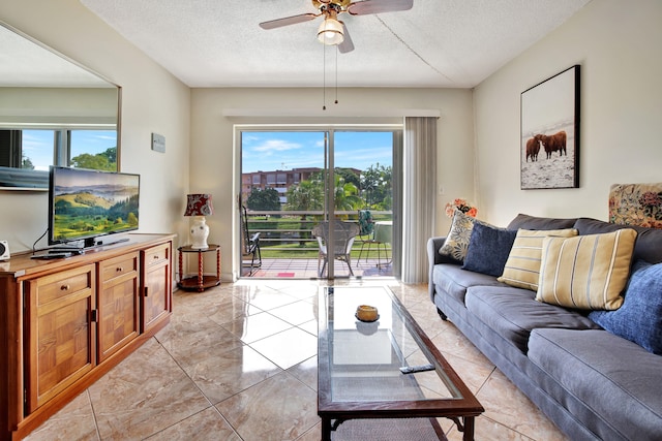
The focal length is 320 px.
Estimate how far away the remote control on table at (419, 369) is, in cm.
138.7
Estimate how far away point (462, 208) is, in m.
3.745
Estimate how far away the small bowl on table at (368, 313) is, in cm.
192.8
